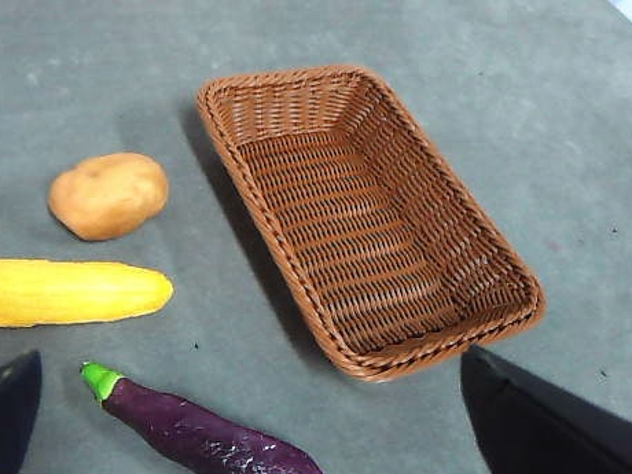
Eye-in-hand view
Could a parallel gripper set to 0.04 meters close around the potato? Write 1 for yes and 0 for no. 0
How far does the camera sit from the basket (meters)? ~0.529 meters
How far into the scene is the potato, counting from the camera (meters)? ~0.447 meters
